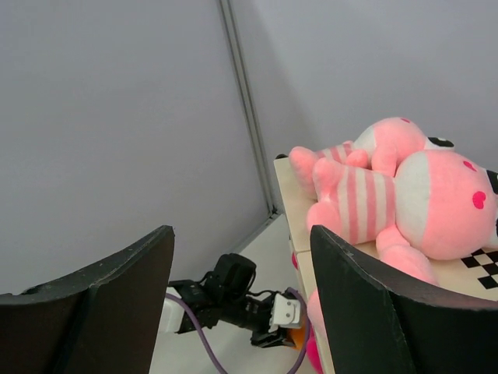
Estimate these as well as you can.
fingertip approach offset of the pale-pink toys at (405, 195): 106 mm
the pale-pink toys at (405, 195) left-right offset from the jaws: right by 157 mm
